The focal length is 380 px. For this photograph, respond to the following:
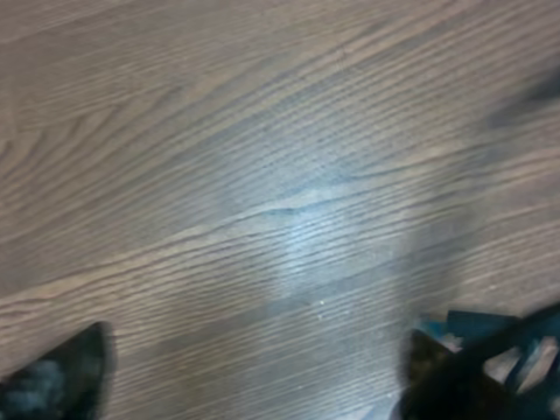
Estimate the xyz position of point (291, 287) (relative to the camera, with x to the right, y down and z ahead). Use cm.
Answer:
(0.8, 5.8, 28.6)

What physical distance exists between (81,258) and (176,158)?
0.11 metres

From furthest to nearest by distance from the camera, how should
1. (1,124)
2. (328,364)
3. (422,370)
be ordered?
(1,124) → (328,364) → (422,370)

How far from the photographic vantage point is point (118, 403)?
266 millimetres

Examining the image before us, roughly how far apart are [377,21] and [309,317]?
254 millimetres

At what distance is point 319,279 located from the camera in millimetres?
288

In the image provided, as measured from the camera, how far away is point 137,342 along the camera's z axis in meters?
0.27

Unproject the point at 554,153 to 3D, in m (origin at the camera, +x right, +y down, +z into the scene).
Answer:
(0.221, -0.045, 0.313)

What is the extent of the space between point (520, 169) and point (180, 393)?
314 millimetres

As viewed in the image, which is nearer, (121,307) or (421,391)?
(421,391)

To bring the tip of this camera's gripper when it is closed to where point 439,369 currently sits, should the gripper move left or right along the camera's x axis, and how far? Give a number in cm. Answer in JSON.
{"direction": "right", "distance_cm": 3.7}

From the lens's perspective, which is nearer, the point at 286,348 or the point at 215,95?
the point at 286,348

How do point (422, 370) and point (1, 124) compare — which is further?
point (1, 124)

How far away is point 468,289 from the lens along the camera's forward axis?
29.1 cm

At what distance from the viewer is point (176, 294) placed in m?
0.28

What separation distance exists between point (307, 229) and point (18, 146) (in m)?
0.24

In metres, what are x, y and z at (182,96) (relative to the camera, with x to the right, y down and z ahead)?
(-0.081, -0.094, 0.311)

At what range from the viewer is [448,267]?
0.29m

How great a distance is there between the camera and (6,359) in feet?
0.88

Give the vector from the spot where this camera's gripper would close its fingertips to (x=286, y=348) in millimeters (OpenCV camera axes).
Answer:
(10, 67, 183)

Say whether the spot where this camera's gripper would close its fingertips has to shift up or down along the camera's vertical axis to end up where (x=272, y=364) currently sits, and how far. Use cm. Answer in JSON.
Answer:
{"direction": "down", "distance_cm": 7.9}

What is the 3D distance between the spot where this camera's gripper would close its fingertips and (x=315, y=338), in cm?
19.7

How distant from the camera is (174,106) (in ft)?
1.01

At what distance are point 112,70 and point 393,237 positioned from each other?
0.880 feet

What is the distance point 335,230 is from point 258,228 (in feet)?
0.20

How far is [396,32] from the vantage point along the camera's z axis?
12.92 inches

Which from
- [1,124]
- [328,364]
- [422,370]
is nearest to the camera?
[422,370]
